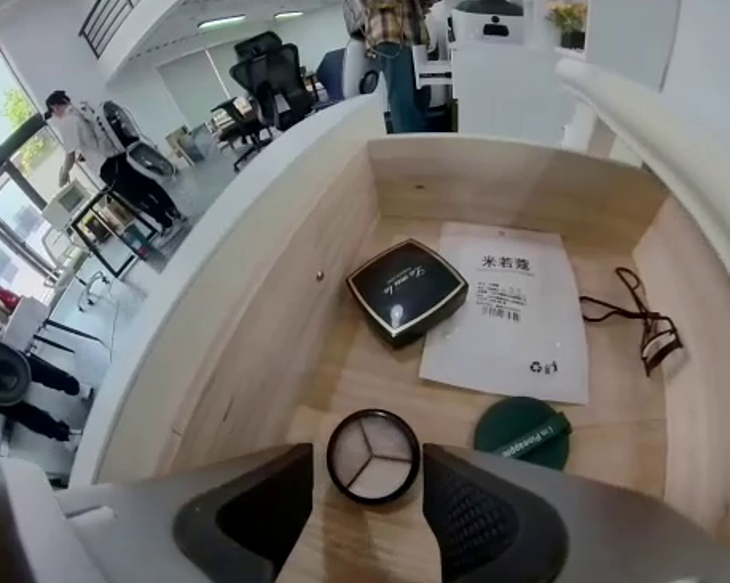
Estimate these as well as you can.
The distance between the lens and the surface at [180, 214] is 2109 mm.
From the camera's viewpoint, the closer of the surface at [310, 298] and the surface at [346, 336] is the surface at [310, 298].
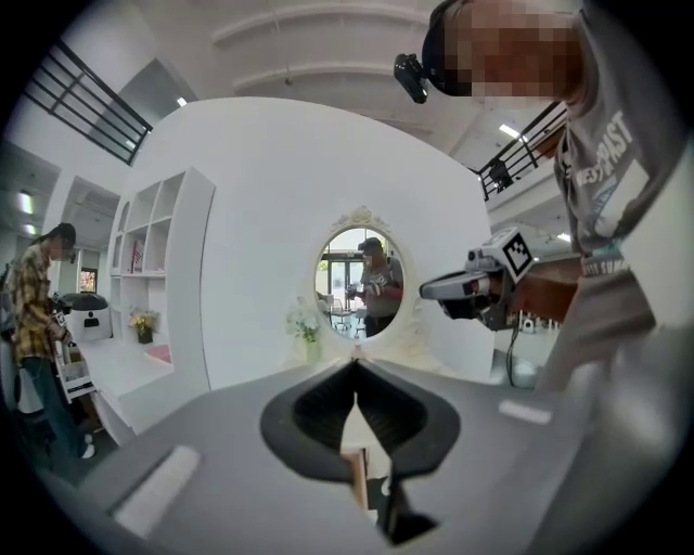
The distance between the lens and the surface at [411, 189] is 884 mm.
